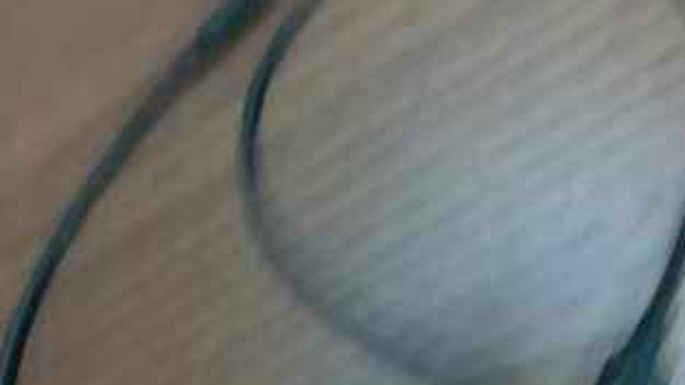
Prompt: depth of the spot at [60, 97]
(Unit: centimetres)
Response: 23 centimetres

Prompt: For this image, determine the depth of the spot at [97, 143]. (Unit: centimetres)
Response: 22 centimetres

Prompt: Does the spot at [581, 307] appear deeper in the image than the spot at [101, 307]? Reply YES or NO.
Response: NO

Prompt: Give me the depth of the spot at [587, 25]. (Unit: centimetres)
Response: 19 centimetres

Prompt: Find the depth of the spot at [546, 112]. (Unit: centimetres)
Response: 19 centimetres

